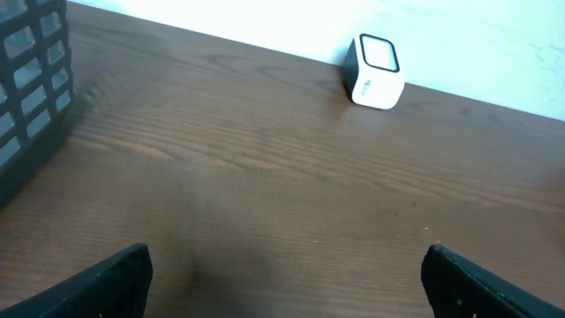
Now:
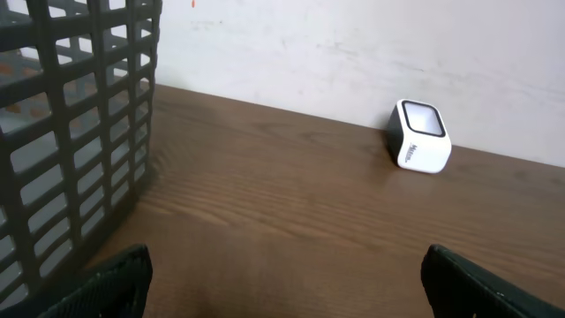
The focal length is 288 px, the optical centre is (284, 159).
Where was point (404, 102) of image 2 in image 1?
[362, 36]
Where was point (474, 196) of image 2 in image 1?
[421, 131]
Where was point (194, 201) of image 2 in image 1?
[135, 136]
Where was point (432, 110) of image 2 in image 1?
[388, 45]
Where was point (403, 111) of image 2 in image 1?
[360, 45]
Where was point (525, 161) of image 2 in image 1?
[470, 99]
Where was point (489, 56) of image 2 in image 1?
out of view
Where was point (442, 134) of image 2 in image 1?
[397, 70]
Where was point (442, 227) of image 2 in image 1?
[389, 159]
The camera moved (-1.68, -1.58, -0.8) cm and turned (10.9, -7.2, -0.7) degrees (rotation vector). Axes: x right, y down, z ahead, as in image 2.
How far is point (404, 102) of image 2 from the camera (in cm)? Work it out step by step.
Same point in image 1: (362, 36)
Lens distortion: small
Corrected for the turn = (362, 36) rotated by (-10.9, 7.2, 0.7) degrees = (398, 94)
Shift in y = 94 - 102 = -8 px, too small to triangulate
Depth ≈ 53.7 cm
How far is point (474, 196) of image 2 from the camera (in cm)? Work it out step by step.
Same point in image 1: (421, 131)
Lens distortion: small
Corrected for the turn = (421, 131) rotated by (-10.9, 7.2, 0.7) degrees = (469, 188)
Shift in y = 188 - 196 = -8 px, too small to triangulate
Depth ≈ 47.4 cm
